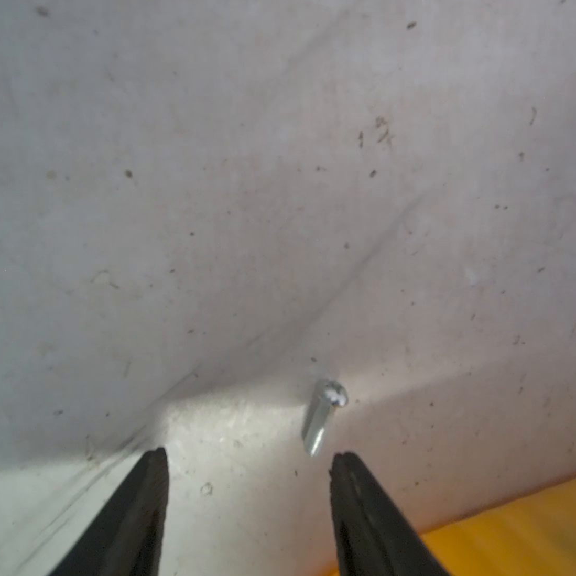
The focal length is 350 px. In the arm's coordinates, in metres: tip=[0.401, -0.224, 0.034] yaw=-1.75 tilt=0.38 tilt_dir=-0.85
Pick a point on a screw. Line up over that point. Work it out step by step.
Screw: at (327, 395)
Where the gripper would land: (244, 440)
Offset right in the picture ≈ 0.025 m
Offset up in the picture ≈ 0.013 m
Picture right, in the arm's axes = (cos(yaw), sin(yaw)) = (cos(-1.75), sin(-1.75)) = (-0.178, -0.984)
Picture up, in the arm's axes = (-sin(yaw), cos(yaw)) = (0.984, -0.178)
Move = offset right × picture right + offset up × picture up = 0.025 × (-0.178, -0.984) + 0.013 × (0.984, -0.178) = (0.008, -0.027) m
Target = tip + move = (0.401, -0.224) + (0.008, -0.027) = (0.409, -0.251) m
Length of the move = √(0.008² + (-0.027)²) = 0.028 m
Lined up before the move (within 0.02 m)? 0.028 ≥ 0.02, so no
